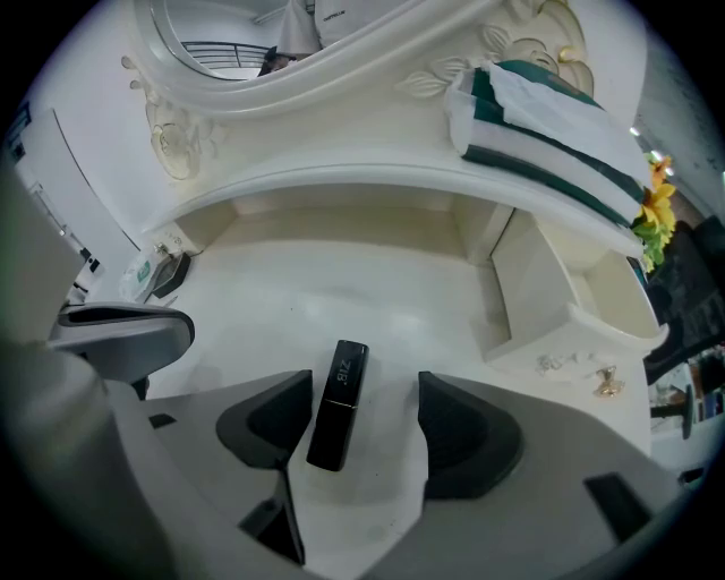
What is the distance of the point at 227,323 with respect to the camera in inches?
5.64

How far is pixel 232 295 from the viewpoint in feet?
0.531

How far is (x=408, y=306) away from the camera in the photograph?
137mm

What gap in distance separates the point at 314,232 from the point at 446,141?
0.567ft

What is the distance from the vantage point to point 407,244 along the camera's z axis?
175 millimetres

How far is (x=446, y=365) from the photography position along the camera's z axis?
0.109 metres

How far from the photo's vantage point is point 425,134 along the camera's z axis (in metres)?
0.137

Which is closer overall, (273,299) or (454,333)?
(454,333)

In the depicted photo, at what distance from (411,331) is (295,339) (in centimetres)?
9.2

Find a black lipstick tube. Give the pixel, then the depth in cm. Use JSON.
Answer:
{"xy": [339, 406], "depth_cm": 8.9}

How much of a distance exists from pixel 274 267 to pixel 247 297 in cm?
4.3

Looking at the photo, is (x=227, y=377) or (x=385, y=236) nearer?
(x=227, y=377)

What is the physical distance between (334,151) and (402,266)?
0.119 metres

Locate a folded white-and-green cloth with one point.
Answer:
(544, 108)

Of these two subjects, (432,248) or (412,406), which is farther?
(432,248)

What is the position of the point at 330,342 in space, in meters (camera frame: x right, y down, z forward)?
(-0.026, 0.041, 0.126)

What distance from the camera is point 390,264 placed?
0.532ft

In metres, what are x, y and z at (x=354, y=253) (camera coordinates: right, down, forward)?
(-0.011, -0.038, 0.175)

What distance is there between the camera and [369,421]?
95mm
